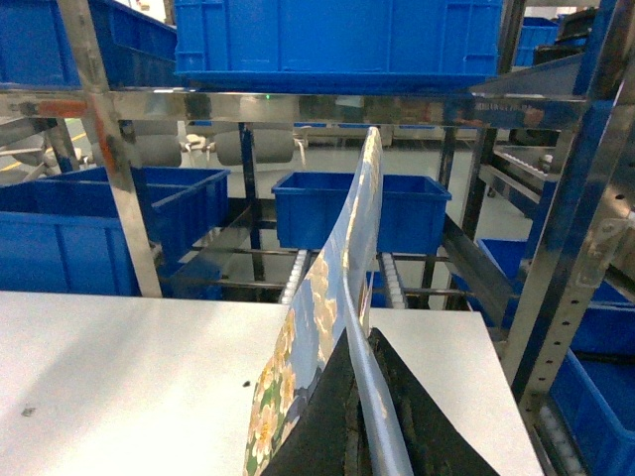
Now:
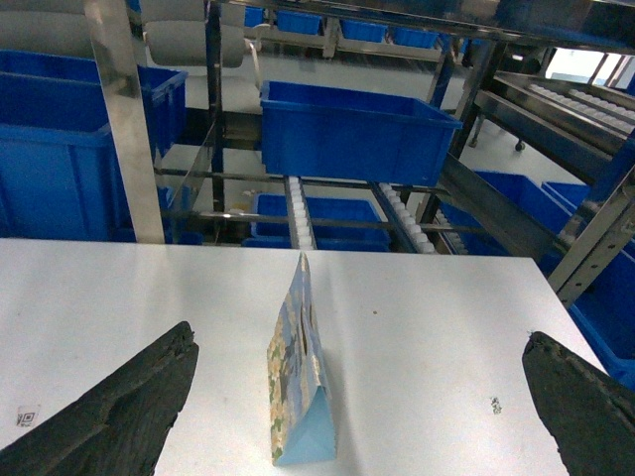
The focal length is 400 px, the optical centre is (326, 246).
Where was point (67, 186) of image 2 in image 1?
[104, 258]
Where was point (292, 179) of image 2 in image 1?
[300, 252]
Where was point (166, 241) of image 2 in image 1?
[163, 296]
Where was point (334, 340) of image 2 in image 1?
hidden
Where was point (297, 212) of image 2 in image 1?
[291, 278]
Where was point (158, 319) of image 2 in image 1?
[138, 352]
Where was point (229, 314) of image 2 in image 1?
[190, 350]
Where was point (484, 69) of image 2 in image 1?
[482, 146]
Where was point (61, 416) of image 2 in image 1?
on the gripper
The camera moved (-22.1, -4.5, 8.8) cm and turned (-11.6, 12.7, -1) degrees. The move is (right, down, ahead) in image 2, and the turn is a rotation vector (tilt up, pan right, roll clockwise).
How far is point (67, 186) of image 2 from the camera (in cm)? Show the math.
In image 1: (104, 258)
Lens distortion: small
Corrected for the turn = (104, 258) rotated by (11.6, -12.7, 1) degrees = (-36, 165)
Disparity in x = -36 − 67 = -103 px
Pixels from centre = -36 − 326 = -362 px
Depth = (focal length × move right − pixels from centre × move ahead) / disparity = (400 × (-22.1) − (-362) × 8.8) / (-103) = (-8840 − (-3185.6)) / (-103) = -5654.4 / (-103) = 54.9 cm
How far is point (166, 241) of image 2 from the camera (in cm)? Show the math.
In image 1: (163, 296)
Lens distortion: small
Corrected for the turn = (163, 296) rotated by (11.6, -12.7, 1) degrees = (48, 211)
Disparity in x = 48 − 166 = -118 px
Pixels from centre = 48 − 326 = -278 px
Depth = (focal length × move right − pixels from centre × move ahead) / disparity = (400 × (-22.1) − (-278) × 8.8) / (-118) = (-8840 − (-2446.4)) / (-118) = -6393.6 / (-118) = 54.2 cm
